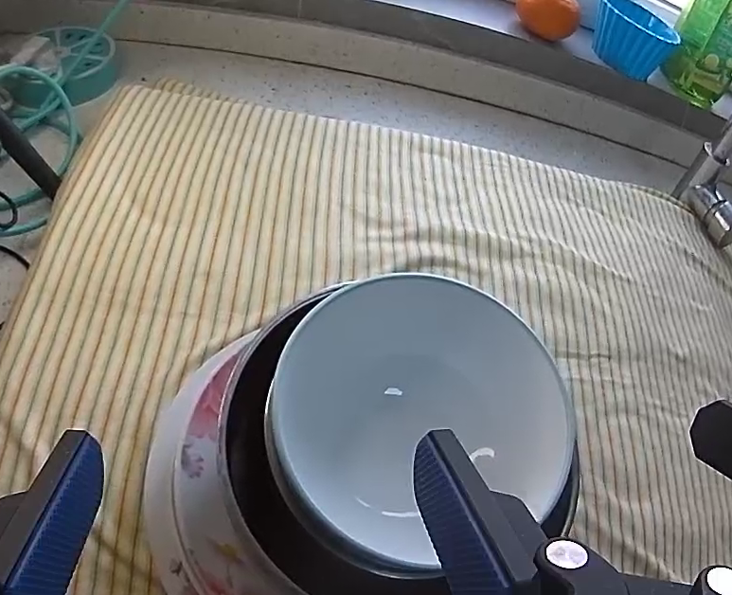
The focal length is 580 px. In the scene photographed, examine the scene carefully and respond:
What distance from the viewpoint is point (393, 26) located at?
572 mm

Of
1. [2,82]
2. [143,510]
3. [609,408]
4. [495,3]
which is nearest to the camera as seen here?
[143,510]

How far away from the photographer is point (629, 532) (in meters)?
0.32

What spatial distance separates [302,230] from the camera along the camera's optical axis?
0.39 metres

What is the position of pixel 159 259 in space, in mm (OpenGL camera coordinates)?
(-128, 24, -346)

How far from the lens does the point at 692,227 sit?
0.54 m

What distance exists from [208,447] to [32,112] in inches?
15.14

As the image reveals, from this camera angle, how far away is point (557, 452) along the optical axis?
0.640 ft

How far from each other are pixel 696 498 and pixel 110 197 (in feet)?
1.51

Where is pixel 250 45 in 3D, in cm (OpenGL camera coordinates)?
(-11.5, 26.7, -56.9)

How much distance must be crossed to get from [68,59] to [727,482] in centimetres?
66.8

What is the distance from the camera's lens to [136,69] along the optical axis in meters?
0.52

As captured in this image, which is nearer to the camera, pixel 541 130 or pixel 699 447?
pixel 699 447

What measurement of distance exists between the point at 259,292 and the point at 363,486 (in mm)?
194

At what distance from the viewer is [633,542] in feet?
1.03

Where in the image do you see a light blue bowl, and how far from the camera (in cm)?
(416, 415), 21.0 cm

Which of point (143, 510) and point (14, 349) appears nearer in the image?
point (143, 510)

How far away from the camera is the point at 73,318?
1.007 ft
